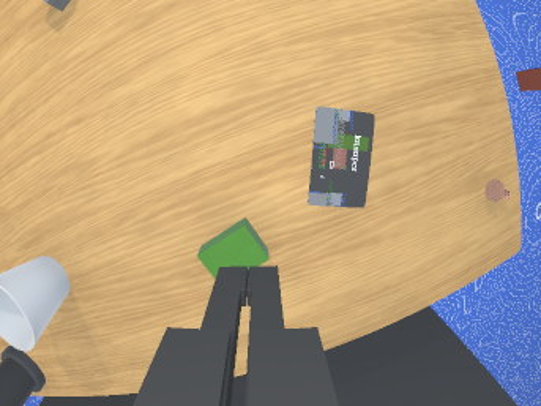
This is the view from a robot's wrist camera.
| the card seen at 341,158 z-depth (centimetres) | 24.1 |
| the bolt seen at 496,190 range from camera (centimetres) | 23.9 |
| the cup seen at 32,296 camera range (centimetres) | 19.0 |
| pixel 133,191 depth value (centimetres) | 24.1 |
| the block seen at 234,248 observed depth (centimetres) | 23.2 |
| pixel 224,21 range from camera (centimetres) | 20.9 |
| distance camera to pixel 459,193 (centimetres) | 25.5 |
